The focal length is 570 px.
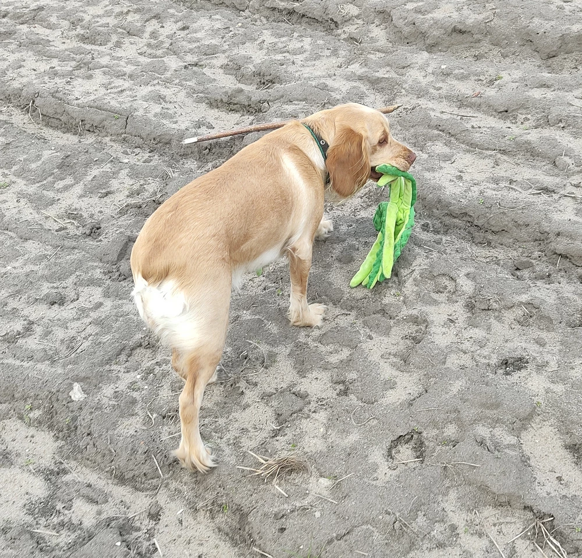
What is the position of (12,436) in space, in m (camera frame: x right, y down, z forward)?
(-1.49, 0.84, 3.07)

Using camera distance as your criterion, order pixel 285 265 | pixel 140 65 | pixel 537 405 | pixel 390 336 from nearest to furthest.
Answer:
pixel 537 405
pixel 390 336
pixel 285 265
pixel 140 65

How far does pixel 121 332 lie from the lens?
3.60 metres

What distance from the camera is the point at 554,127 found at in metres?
4.62

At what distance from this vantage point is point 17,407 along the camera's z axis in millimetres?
3199

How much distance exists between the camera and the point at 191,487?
2801 millimetres

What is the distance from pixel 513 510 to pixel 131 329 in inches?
93.4

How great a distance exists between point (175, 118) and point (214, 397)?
312 centimetres

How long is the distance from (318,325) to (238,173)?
1.09 metres

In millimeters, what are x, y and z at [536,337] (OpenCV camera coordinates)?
(1422, 342, 3322)

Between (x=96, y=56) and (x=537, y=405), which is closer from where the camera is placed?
(x=537, y=405)

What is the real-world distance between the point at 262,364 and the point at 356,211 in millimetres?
1687

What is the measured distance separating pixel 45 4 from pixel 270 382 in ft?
21.1

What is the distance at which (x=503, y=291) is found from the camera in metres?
3.61

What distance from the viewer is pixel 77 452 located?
117 inches

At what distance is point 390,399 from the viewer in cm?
307

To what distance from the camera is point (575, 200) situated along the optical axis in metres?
4.07

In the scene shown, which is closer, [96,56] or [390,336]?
[390,336]

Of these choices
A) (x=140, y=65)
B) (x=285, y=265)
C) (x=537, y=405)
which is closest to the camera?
(x=537, y=405)

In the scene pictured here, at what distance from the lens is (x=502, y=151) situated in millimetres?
4598

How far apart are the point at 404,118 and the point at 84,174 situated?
9.32 ft

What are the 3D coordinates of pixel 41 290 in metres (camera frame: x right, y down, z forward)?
(-1.70, 0.08, 3.92)

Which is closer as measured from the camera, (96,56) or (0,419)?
(0,419)
